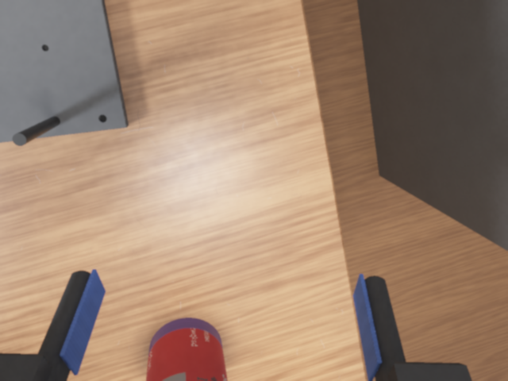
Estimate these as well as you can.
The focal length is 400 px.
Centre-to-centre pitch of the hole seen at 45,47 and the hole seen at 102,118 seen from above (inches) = 2.2 in
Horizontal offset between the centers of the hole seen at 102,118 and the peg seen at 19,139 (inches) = 1.2 in
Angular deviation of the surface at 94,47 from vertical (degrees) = 90°
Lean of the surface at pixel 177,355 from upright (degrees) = 0°
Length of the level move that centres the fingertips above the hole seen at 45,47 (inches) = 4.8 in
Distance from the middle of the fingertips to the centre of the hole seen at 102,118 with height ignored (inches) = 2.8 in
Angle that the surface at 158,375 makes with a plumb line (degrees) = 0°
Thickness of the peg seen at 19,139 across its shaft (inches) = 0.3 in
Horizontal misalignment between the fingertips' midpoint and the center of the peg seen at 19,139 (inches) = 4.0 in
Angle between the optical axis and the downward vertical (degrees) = 21°
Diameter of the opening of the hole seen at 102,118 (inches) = 0.2 in
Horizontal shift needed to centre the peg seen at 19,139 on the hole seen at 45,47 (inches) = 1.9 in
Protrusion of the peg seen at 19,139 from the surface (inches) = 2.6 in
